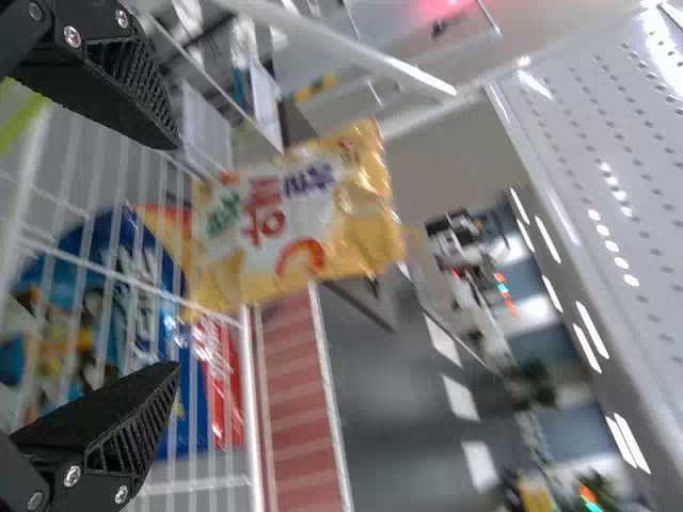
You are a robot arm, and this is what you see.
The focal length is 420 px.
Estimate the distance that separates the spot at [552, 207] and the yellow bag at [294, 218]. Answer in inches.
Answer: approx. 9.3 in
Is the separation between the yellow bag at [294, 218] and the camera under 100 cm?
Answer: yes
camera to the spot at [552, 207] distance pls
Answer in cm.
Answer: approx. 37.7 cm
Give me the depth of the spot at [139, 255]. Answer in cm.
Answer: approx. 43.7 cm
